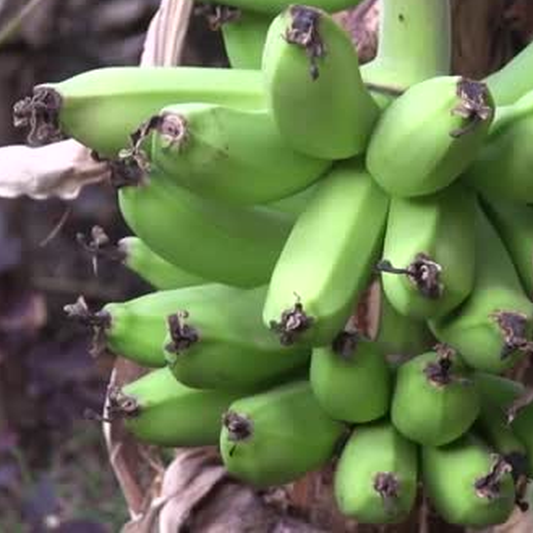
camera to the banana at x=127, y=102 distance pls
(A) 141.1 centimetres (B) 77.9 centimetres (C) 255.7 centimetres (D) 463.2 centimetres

(B) 77.9 centimetres

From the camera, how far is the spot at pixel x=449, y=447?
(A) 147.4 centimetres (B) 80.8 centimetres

(B) 80.8 centimetres

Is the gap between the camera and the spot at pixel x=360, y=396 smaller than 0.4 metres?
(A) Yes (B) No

(B) No

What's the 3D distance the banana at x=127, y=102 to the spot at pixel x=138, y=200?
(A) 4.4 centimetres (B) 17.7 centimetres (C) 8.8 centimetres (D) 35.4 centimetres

(A) 4.4 centimetres

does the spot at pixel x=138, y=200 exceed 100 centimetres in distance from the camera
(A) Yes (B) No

(B) No

